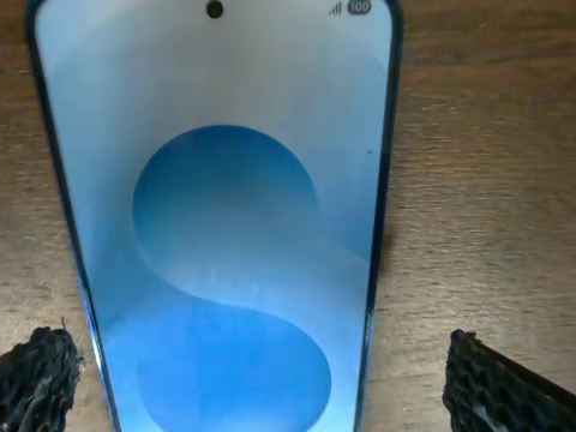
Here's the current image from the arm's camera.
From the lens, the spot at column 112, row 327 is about 10.2 centimeters away.
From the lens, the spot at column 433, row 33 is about 9.1 centimeters away.
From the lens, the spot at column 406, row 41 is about 9.1 centimeters away.
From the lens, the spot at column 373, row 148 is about 9.0 centimeters away.
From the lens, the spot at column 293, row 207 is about 9.3 centimeters away.
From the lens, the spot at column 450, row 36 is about 9.2 centimeters away.
